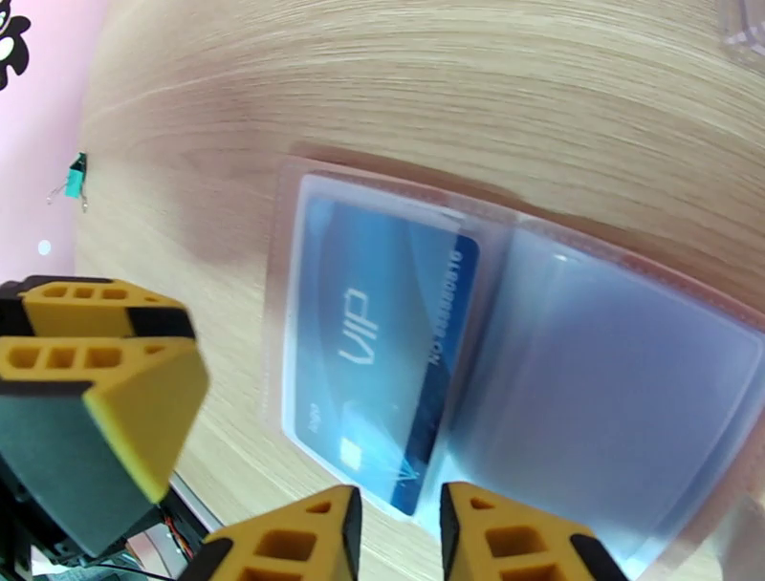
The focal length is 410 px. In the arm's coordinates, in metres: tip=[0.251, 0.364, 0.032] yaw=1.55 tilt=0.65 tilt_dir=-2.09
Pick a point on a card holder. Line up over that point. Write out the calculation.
Card holder: pixel (455, 337)
Spot straight below the gripper: (439, 465)
Gap right in the image ≈ 0.003 m
Gap up in the image ≈ 0.038 m
Image right, in the arm's axes = (cos(yaw), sin(yaw)) = (cos(1.55), sin(1.55)) = (0.021, 1.000)
Image up, in the arm's axes = (-sin(yaw), cos(yaw)) = (-1.000, 0.021)
Move = gap right × image right + gap up × image up = 0.003 × (0.021, 1.000) + 0.038 × (-1.000, 0.021) = (-0.038, 0.004) m
New position = tip + move = (0.251, 0.364) + (-0.038, 0.004) = (0.213, 0.368) m
Distance to move = √((-0.038)² + 0.004²) = 0.038 m
Lined up already (within 0.02 m)? 0.038 ≥ 0.02, so no
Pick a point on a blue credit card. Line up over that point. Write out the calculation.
Blue credit card: pixel (386, 281)
Spot straight below the gripper: (439, 465)
Gap right in the image ≈ -0.015 m
Gap up in the image ≈ 0.051 m
Image right, in the arm's axes = (cos(yaw), sin(yaw)) = (cos(1.55), sin(1.55)) = (0.021, 1.000)
Image up, in the arm's axes = (-sin(yaw), cos(yaw)) = (-1.000, 0.021)
Move = gap right × image right + gap up × image up = -0.015 × (0.021, 1.000) + 0.051 × (-1.000, 0.021) = (-0.051, -0.014) m
New position = tip + move = (0.251, 0.364) + (-0.051, -0.014) = (0.200, 0.350) m
Distance to move = √((-0.051)² + (-0.014)²) = 0.053 m
Lined up already (within 0.02 m)? 0.053 ≥ 0.02, so no
